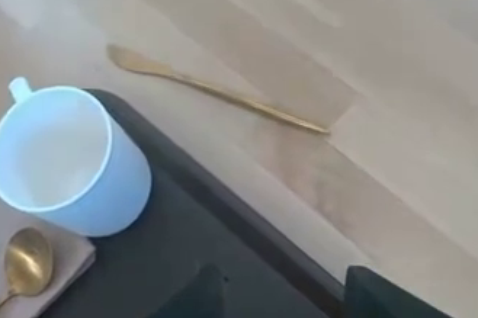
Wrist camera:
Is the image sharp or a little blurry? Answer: A little blurry
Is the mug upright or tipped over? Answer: Upright
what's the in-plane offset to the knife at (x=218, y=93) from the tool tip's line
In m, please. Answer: 0.029m to the left and 0.019m up
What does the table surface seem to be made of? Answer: Light wood
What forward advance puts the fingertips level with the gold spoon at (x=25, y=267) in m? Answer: approx. 0.225m
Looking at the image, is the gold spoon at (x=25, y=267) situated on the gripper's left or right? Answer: left
